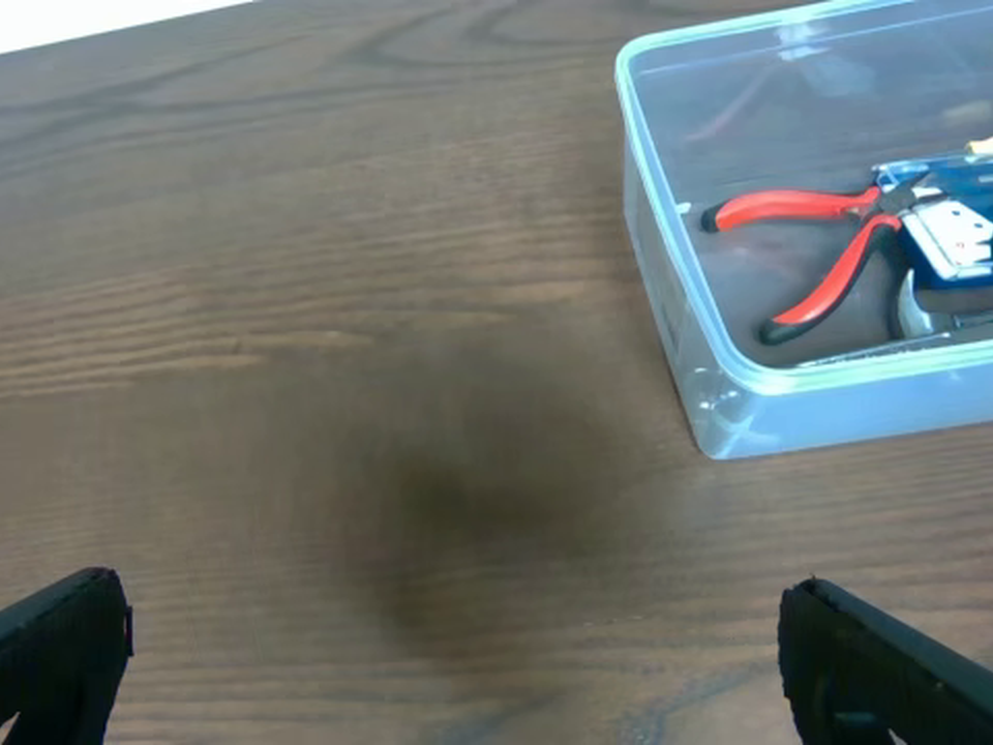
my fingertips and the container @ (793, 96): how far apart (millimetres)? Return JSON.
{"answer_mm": 341}
